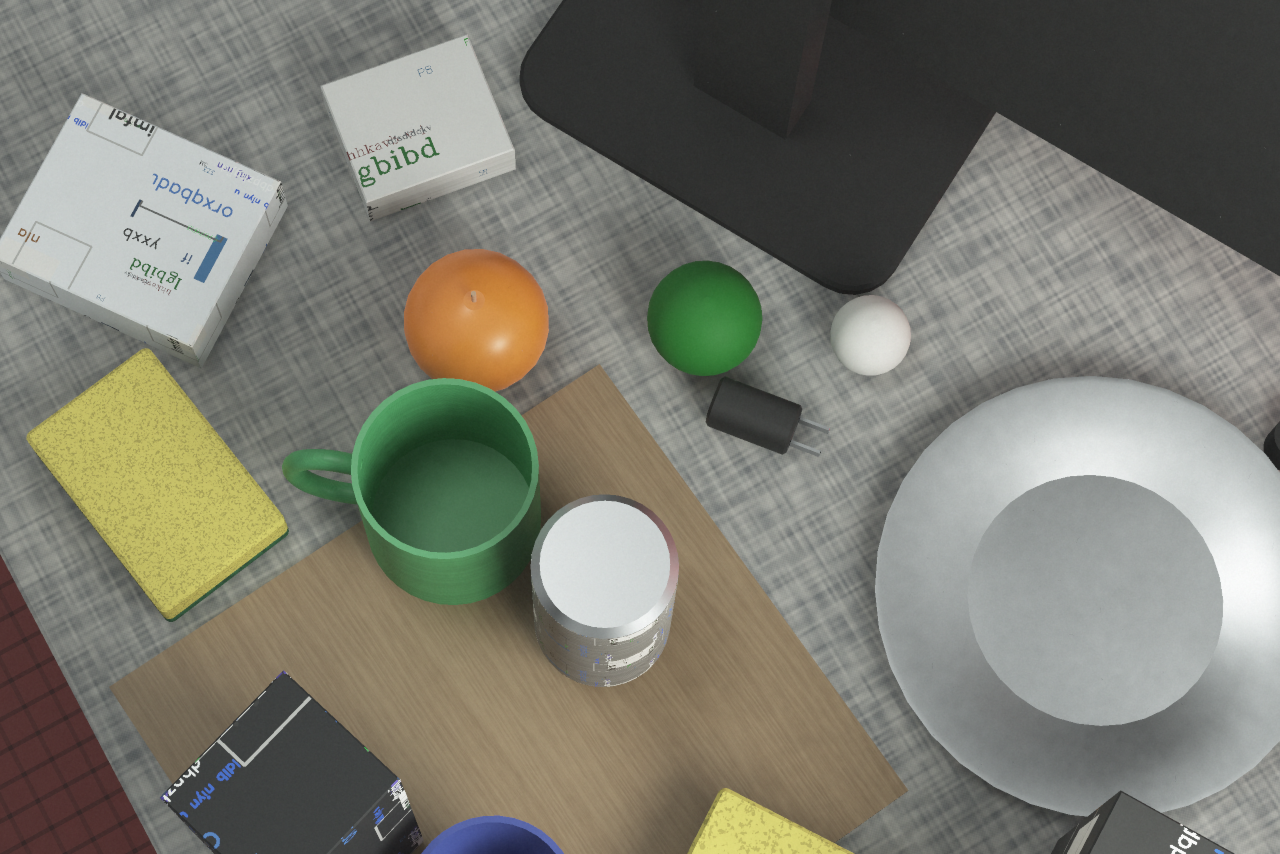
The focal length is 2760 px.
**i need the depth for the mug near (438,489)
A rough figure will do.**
136 cm

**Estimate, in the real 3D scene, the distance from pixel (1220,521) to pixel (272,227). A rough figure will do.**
49 cm

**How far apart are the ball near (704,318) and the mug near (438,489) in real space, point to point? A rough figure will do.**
16 cm

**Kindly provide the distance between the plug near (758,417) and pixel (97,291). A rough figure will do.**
33 cm

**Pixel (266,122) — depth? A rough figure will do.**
141 cm

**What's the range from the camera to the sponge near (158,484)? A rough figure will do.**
133 cm

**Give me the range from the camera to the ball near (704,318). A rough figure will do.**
133 cm

